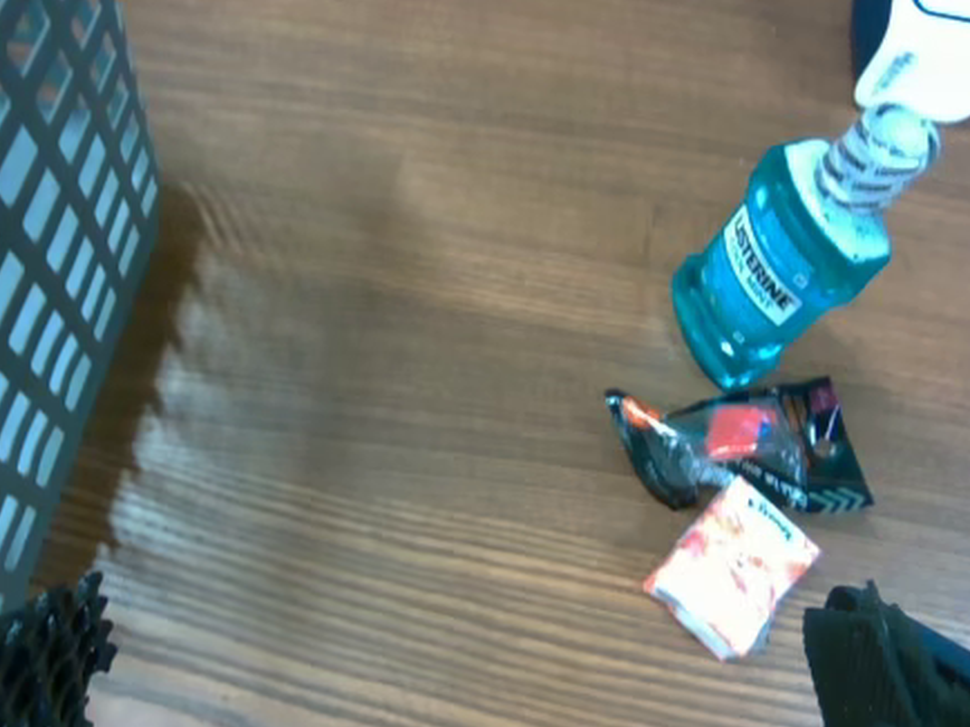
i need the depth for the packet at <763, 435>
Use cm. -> 38.1 cm
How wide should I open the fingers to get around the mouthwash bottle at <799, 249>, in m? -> 0.064 m
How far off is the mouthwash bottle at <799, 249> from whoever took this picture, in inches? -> 12.4 in
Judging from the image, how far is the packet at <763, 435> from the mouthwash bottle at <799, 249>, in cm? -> 10.9 cm
